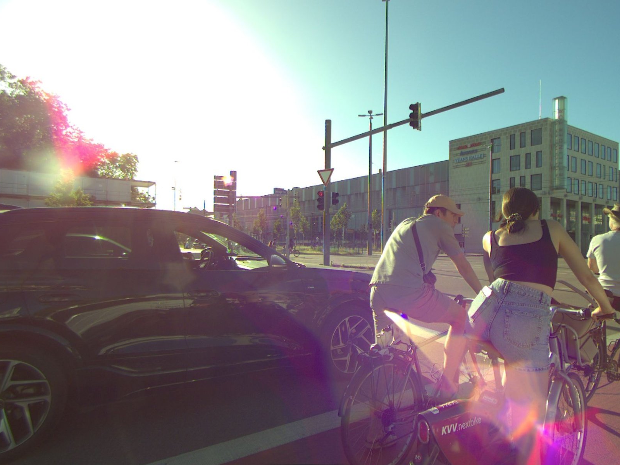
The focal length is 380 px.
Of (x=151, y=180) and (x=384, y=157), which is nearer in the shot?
(x=384, y=157)

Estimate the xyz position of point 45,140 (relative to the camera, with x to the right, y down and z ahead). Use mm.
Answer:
(-32410, -10862, 46725)

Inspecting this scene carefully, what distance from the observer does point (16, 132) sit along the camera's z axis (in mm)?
45388

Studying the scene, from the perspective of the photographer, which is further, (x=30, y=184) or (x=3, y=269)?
(x=30, y=184)

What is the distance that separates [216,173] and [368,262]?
104ft

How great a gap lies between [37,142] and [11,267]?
57293 millimetres

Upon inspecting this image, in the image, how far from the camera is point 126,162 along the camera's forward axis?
6354 centimetres

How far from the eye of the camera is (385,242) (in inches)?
104

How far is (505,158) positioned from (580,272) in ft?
236

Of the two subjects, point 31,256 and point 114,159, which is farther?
point 114,159

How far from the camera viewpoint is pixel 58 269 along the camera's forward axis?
2.64m

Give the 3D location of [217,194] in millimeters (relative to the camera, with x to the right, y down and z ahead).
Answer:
(-7894, -3134, 32755)

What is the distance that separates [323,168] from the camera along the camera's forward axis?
1631 cm

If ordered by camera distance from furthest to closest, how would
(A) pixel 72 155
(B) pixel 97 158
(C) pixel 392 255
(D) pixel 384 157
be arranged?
1. (B) pixel 97 158
2. (A) pixel 72 155
3. (D) pixel 384 157
4. (C) pixel 392 255

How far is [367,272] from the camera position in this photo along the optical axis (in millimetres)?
2620

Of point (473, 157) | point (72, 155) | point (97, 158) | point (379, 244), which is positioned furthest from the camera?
point (473, 157)

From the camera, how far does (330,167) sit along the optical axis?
16.2 metres

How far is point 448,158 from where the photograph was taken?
7409cm

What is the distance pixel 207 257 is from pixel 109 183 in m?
46.5

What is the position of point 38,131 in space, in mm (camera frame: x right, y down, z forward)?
(-32998, -11765, 46322)

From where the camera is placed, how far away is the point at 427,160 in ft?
256

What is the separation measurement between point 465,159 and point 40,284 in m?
76.5

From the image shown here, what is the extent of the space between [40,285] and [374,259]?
2.26 metres
